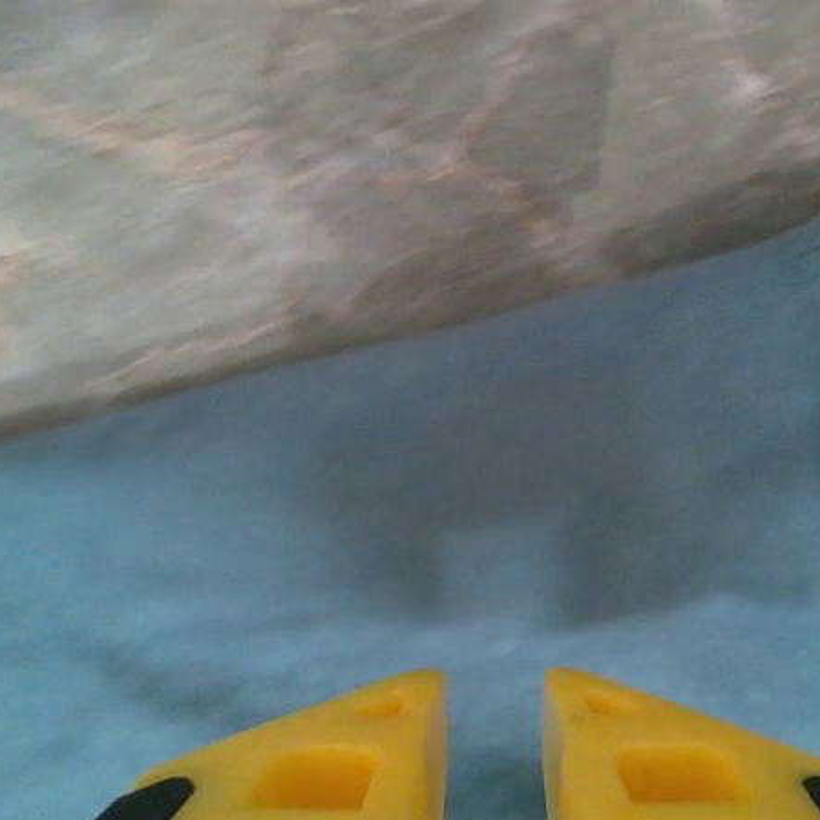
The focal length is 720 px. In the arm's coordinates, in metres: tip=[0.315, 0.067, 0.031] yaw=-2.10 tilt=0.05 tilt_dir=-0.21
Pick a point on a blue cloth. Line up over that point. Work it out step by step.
Blue cloth: pixel (744, 484)
Going straight down, the gripper lands at: (497, 619)
Gap right in the image ≈ 0.034 m
Gap up in the image ≈ 0.023 m
Image right, in the arm's axes = (cos(yaw), sin(yaw)) = (cos(-2.10), sin(-2.10)) = (-0.505, -0.863)
Image up, in the arm's axes = (-sin(yaw), cos(yaw)) = (0.863, -0.505)
Move = gap right × image right + gap up × image up = 0.034 × (-0.505, -0.863) + 0.023 × (0.863, -0.505) = (0.003, -0.041) m
New position = tip + move = (0.315, 0.067) + (0.003, -0.041) = (0.318, 0.026) m
Distance to move = √(0.003² + (-0.041)²) = 0.041 m
Lined up before moving (within 0.02 m)? 0.041 ≥ 0.02, so no
